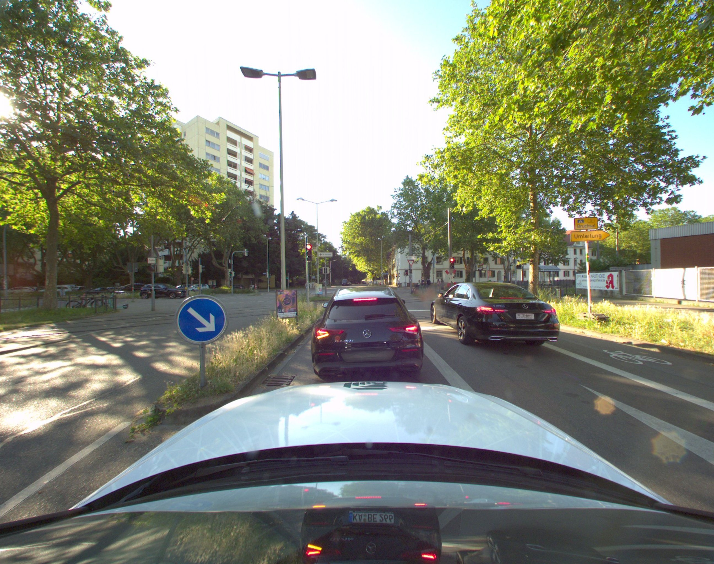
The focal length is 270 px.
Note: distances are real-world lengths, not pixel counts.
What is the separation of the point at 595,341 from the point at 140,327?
47.5 ft

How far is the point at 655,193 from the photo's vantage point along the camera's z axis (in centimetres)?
1394

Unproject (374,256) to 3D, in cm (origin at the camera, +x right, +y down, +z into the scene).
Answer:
(295, -556, 6267)

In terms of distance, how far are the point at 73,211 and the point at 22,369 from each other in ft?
57.8

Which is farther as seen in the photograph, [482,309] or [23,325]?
[23,325]

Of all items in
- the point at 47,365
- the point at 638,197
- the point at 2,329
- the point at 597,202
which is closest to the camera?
the point at 47,365

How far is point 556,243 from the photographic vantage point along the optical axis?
46.4ft

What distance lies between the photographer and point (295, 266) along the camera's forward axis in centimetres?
6132

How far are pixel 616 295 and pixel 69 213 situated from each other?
35.3m

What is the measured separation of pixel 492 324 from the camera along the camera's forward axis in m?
5.32

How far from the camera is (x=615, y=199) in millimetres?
14237

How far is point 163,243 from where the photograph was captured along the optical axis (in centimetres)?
3675

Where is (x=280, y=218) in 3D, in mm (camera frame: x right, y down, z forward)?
(-2580, -1927, 8465)

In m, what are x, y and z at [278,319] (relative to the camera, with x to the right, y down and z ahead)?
(-2.57, 1.19, 8.26)

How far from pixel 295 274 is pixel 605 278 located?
176 ft

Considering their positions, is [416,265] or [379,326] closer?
[379,326]

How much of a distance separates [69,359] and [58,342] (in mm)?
2968

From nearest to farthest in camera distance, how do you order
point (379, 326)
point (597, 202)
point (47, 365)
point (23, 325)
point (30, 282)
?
1. point (379, 326)
2. point (47, 365)
3. point (23, 325)
4. point (597, 202)
5. point (30, 282)

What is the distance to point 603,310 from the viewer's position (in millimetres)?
9978

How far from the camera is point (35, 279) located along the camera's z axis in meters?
70.5

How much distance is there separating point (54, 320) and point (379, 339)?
16693mm

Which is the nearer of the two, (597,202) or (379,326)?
(379,326)

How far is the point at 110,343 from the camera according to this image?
750 centimetres
